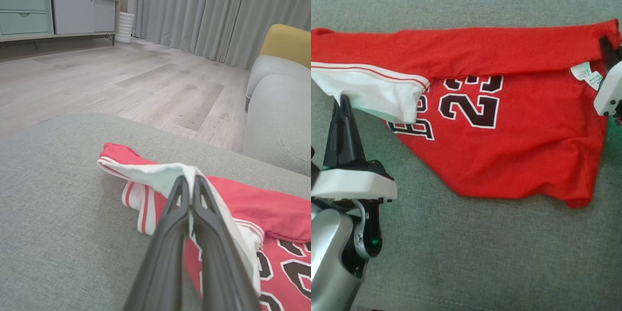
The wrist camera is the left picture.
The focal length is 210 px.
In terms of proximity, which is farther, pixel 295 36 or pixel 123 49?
pixel 123 49

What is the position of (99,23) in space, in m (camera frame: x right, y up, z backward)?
(-0.584, 1.399, -2.388)

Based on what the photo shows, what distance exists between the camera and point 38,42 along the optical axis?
2267mm

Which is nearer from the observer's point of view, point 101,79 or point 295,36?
point 101,79

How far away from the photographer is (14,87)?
1.358 m

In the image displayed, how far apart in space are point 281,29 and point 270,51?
0.758 ft

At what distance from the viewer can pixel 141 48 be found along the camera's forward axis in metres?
2.961

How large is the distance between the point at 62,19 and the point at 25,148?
2094mm

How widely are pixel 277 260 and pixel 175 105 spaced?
138.5 centimetres

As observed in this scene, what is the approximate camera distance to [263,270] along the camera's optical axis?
14.8cm

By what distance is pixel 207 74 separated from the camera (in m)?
2.396

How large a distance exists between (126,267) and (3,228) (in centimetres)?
11.4

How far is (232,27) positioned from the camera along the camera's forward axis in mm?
3020

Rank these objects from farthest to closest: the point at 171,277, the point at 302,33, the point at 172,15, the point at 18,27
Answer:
the point at 172,15 > the point at 302,33 > the point at 18,27 > the point at 171,277

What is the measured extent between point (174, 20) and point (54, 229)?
382.6 cm

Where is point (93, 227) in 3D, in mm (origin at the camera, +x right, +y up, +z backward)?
(-55, -66, -200)

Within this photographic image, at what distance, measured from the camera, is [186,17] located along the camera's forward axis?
322.6 cm

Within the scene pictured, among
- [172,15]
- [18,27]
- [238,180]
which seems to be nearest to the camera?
[238,180]

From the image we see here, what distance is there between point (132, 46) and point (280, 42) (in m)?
1.885

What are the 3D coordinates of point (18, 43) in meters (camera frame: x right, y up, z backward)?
(-1.222, 1.006, -2.101)

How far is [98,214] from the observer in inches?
8.37

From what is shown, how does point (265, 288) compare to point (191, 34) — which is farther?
point (191, 34)

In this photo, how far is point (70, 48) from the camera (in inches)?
91.31
